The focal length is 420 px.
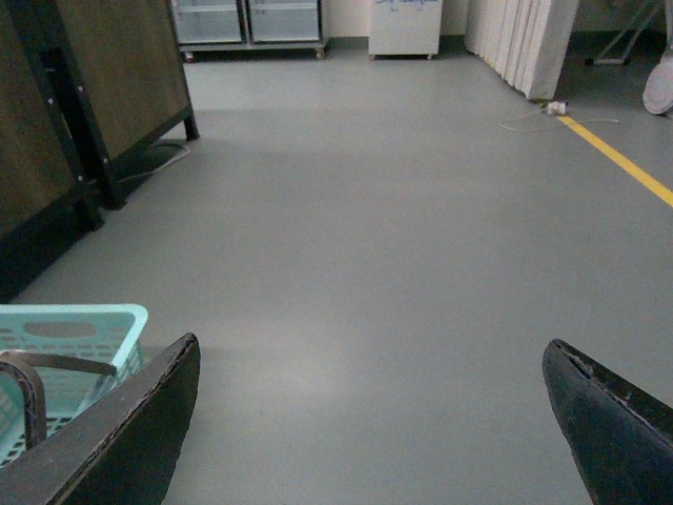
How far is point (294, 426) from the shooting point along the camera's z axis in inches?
27.05

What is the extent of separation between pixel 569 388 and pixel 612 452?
14 mm

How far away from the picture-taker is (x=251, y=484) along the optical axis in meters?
0.609

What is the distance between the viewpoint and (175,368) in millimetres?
84

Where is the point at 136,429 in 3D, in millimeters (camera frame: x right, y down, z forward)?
(-35, 30, 72)

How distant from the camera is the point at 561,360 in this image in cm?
9.2

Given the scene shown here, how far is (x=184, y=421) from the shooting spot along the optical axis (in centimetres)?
8.9

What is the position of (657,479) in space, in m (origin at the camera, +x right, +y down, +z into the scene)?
(0.053, 0.037, 0.069)

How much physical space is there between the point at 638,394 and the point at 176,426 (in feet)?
0.297

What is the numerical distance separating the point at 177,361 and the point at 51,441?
0.084 ft

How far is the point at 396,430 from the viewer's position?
0.673 meters

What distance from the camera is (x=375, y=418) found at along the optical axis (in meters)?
0.695

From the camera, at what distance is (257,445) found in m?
0.661

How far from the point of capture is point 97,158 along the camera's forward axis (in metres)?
1.217

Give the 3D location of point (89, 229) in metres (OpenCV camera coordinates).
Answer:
(-0.725, -0.081, 1.221)
